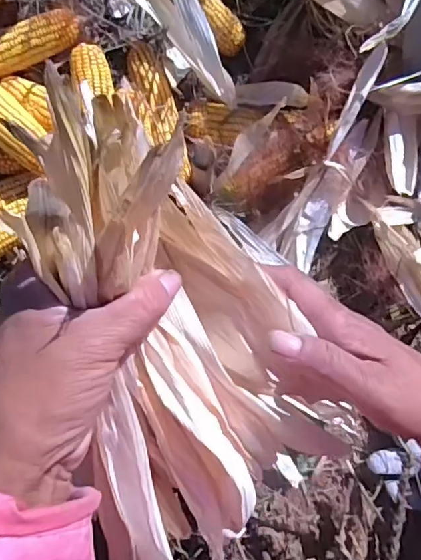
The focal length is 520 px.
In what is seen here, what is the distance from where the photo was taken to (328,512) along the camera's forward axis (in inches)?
25.45

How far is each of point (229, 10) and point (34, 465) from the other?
0.716 meters

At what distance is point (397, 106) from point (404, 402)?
1.580ft

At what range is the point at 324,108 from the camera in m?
0.637

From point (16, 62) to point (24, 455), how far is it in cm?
56.1

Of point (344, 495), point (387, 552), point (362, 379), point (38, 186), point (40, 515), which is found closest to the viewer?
point (38, 186)

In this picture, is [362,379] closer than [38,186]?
No

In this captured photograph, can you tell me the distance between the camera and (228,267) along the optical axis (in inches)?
9.68

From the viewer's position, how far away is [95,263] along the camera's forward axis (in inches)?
8.17

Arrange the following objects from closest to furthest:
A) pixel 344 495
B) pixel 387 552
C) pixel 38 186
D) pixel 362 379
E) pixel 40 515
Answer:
pixel 38 186 → pixel 40 515 → pixel 362 379 → pixel 387 552 → pixel 344 495

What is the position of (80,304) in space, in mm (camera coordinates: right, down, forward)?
(-54, 10, 216)

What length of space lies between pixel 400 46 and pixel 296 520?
0.619 meters

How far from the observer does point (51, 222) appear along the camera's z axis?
0.188 meters

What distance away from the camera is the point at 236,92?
678 mm

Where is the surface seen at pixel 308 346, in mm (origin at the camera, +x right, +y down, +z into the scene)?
(49, 33, 265)

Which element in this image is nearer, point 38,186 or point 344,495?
point 38,186

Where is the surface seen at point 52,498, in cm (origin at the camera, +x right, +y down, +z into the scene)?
(-6.7, 9.2, 22.2)

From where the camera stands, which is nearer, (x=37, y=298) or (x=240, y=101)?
(x=37, y=298)

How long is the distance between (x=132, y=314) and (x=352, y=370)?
114mm

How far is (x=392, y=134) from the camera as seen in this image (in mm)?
647

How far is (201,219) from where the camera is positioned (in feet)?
0.750

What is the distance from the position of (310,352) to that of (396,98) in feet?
1.569

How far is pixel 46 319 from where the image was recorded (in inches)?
8.34
